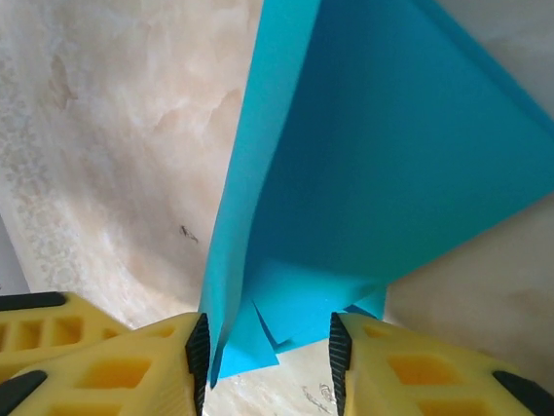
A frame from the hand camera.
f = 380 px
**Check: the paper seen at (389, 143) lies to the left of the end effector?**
No

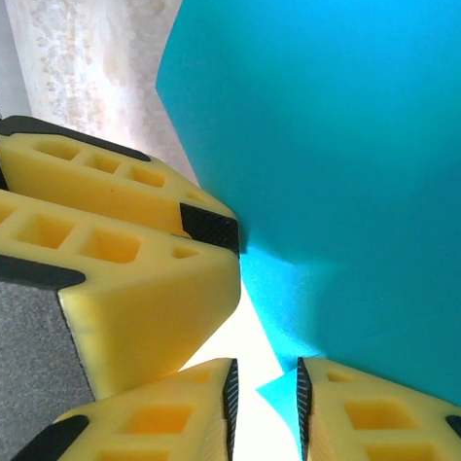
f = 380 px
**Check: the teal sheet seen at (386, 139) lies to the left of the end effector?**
No

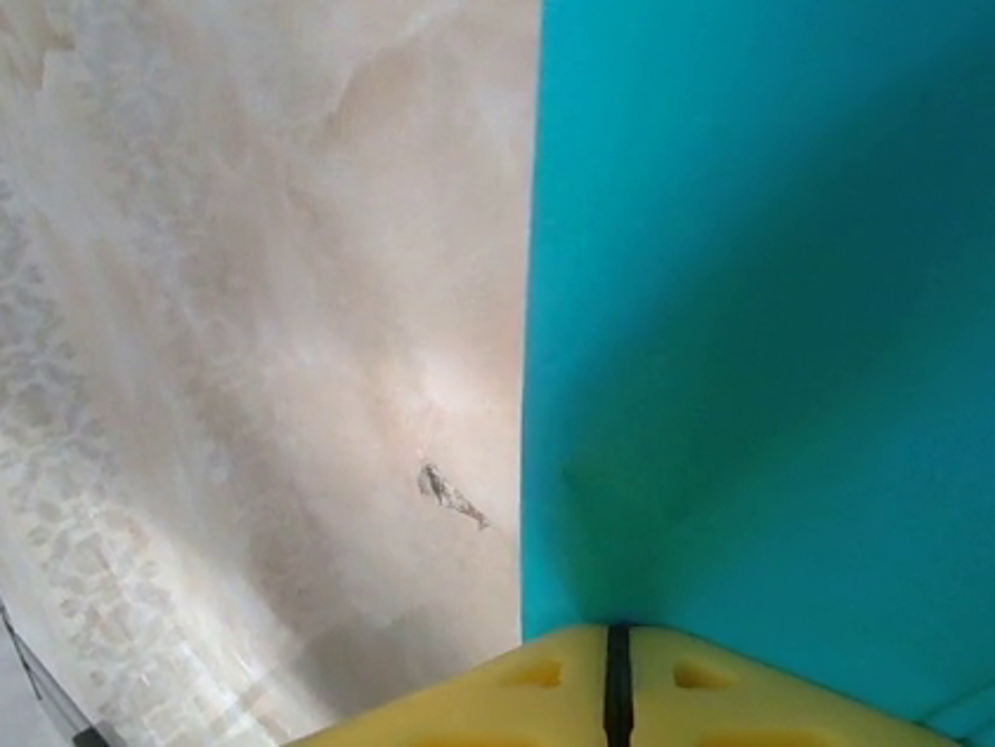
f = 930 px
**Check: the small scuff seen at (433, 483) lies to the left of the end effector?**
Yes

